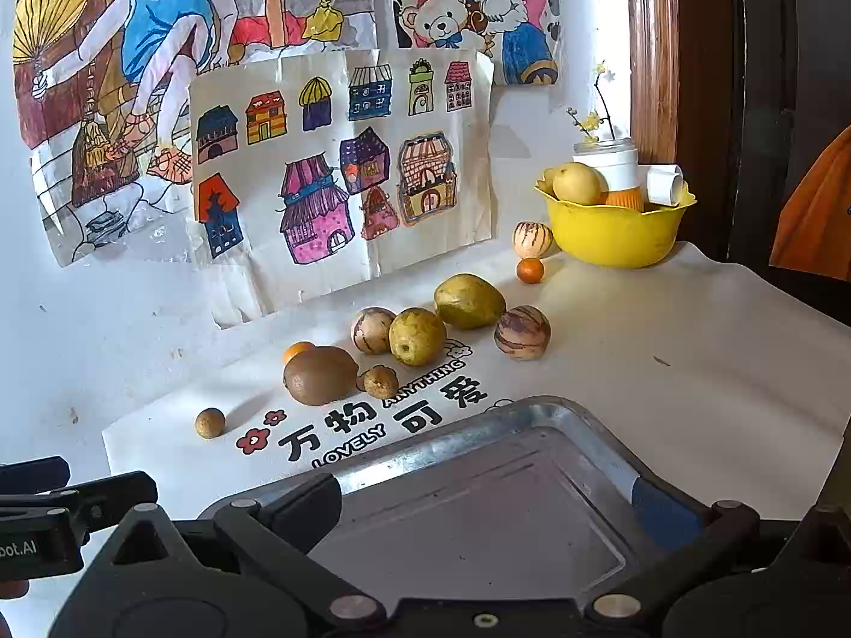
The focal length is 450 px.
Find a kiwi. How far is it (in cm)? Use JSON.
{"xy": [320, 375], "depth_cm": 35.6}
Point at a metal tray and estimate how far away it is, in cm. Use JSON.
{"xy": [500, 509], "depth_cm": 28.8}
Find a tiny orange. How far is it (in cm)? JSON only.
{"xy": [530, 270], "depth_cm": 53.0}
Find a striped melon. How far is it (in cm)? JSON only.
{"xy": [531, 238], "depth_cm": 56.9}
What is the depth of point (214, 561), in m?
0.07
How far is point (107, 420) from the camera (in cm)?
35.7
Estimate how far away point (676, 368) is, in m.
0.39
